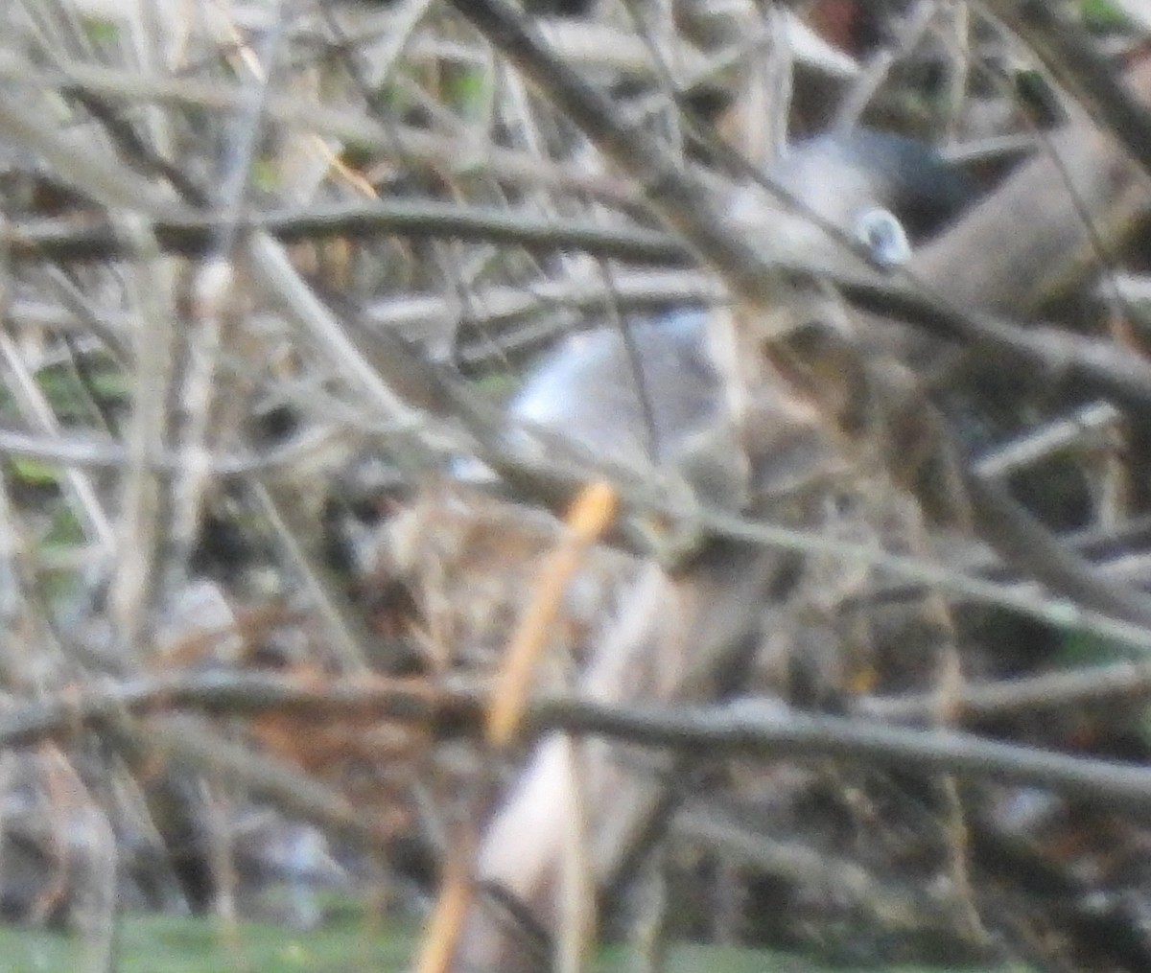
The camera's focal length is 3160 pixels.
The range from the camera to the dry stick located at (547,610) is 89 cm.
